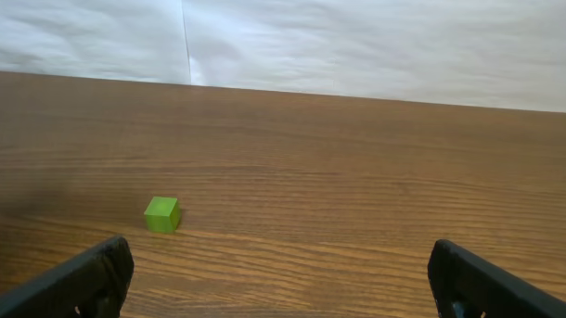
Depth estimate for the point at (248, 149), please. [centimetres] Tell me briefly.
Answer:
Around 46.0 centimetres.
Kindly provide the distance between the point at (248, 149) and the point at (217, 37). [centimetres] Tell me briefly.
Answer:
Roughly 26.9 centimetres.
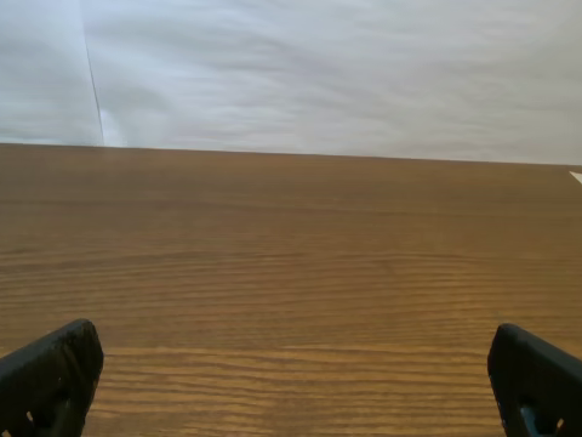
Depth estimate for the point at (217, 289), please. [centimetres] Tell me briefly.
Answer:
Around 37.0 centimetres.
Kindly provide the distance between the point at (280, 406) and the point at (229, 197). [centimetres] Tell me briefly.
Answer:
Roughly 30.3 centimetres.
